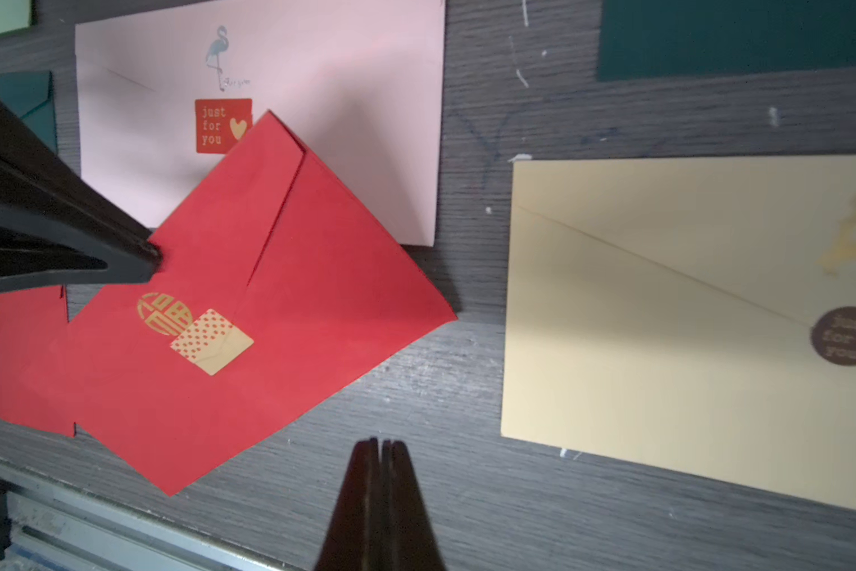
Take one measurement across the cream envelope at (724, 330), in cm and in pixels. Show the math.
True size ≈ 11.1 cm
Edges: (724, 157), (724, 480)
Size in the image = 480 - 157 = 323 px
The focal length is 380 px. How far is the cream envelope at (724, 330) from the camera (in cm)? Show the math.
Distance from the camera = focal length * true size / size in the image = 380 * 11.1 / 323 = 13.1 cm
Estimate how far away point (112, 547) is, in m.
0.264
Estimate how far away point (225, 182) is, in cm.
13.7
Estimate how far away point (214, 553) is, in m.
0.234
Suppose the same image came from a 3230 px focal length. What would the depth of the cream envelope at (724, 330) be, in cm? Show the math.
Distance from the camera = focal length * true size / size in the image = 3230 * 11.1 / 323 = 111.0 cm
